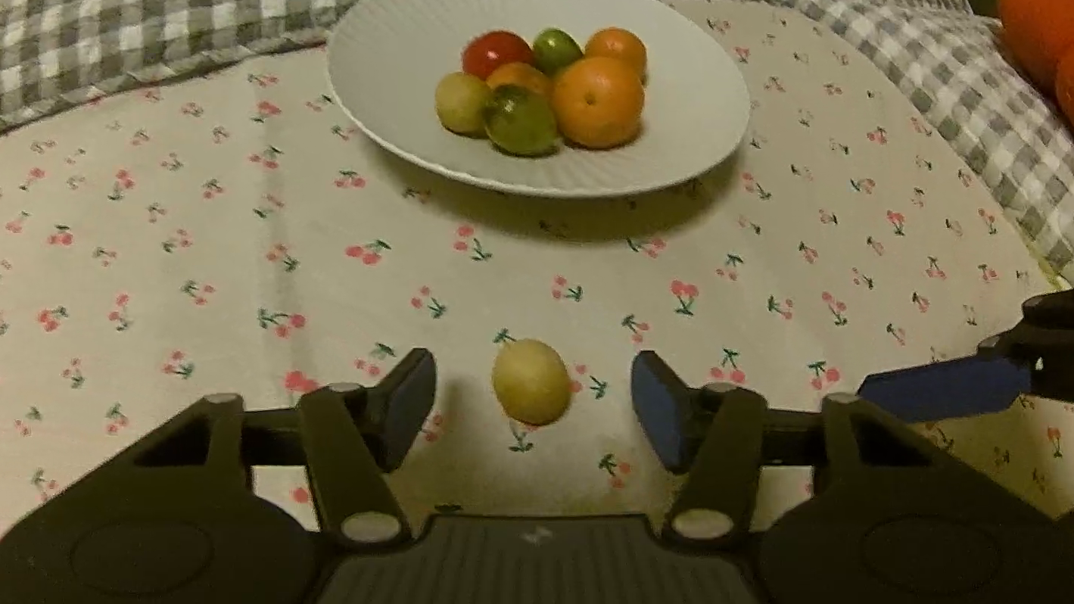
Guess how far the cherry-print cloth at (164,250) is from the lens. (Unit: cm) 20.1
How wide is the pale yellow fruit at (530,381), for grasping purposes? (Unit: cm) 2.5
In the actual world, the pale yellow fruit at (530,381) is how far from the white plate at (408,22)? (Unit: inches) 8.3
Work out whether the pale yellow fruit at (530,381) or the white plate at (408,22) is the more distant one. white plate
